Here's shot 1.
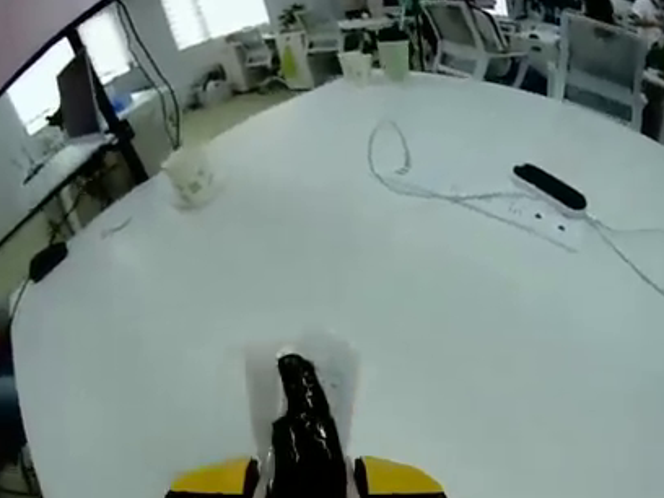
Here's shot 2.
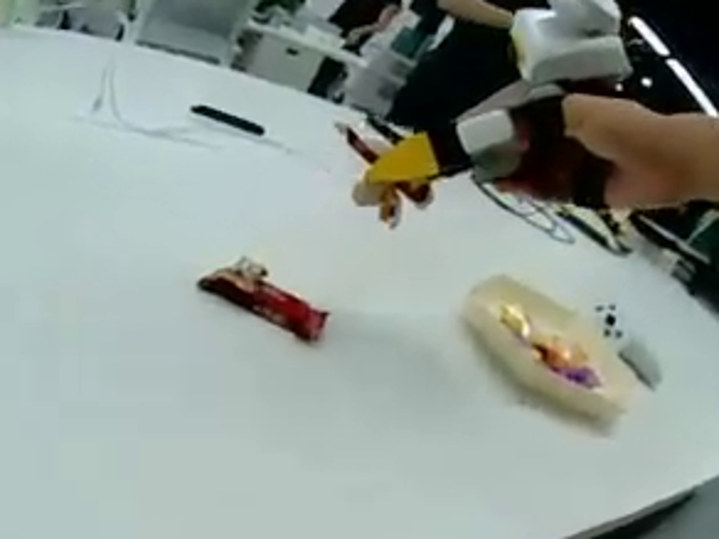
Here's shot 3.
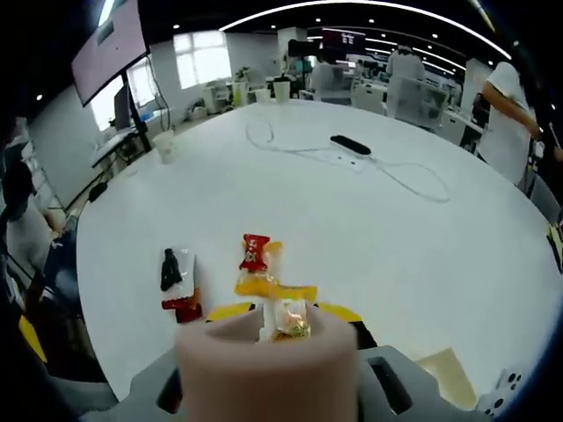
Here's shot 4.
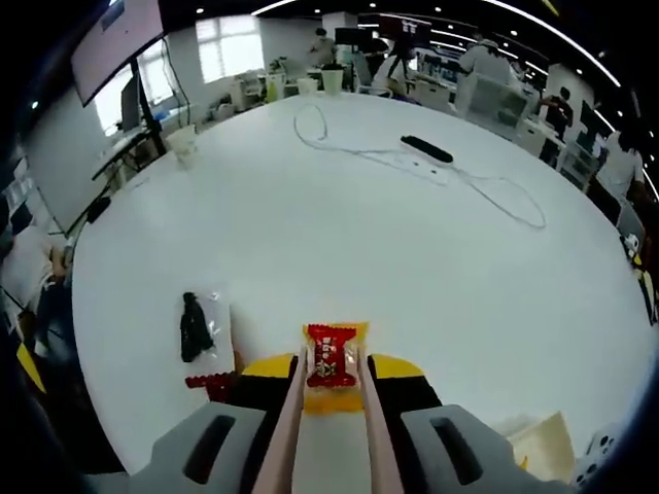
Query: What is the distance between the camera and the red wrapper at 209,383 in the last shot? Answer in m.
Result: 0.109 m
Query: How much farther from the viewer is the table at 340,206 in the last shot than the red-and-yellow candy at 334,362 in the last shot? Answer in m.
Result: 0.147 m
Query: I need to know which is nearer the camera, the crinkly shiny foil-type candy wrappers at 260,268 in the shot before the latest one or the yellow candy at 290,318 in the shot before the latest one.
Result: The yellow candy
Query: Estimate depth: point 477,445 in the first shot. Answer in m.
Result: 0.198 m
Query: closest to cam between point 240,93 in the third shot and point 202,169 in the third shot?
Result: Point 202,169 in the third shot
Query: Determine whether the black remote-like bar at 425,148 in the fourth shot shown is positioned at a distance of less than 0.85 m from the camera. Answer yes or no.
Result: Yes
